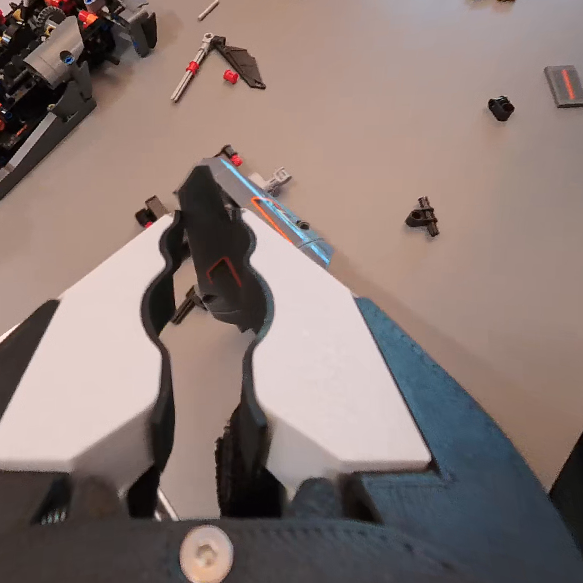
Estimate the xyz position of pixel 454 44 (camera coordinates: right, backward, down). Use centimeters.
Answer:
(10.8, -30.9, -17.2)

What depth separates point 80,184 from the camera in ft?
0.840

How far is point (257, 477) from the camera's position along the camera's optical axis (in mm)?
208

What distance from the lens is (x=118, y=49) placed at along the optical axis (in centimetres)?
29.7

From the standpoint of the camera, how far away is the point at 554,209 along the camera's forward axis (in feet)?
0.885

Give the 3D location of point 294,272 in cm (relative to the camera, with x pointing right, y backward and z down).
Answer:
(0.0, -10.4, -0.5)

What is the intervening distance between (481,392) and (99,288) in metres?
0.199

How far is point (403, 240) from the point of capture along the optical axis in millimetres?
258

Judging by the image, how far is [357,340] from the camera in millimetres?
88

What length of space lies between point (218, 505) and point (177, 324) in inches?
3.55

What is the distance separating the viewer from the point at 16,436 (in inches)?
2.40

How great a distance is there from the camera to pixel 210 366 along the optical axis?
0.226 meters

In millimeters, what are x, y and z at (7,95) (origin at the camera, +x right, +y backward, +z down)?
(-193, -249, -134)

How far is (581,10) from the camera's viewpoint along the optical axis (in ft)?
1.059

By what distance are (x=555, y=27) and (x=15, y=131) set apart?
1.233 feet
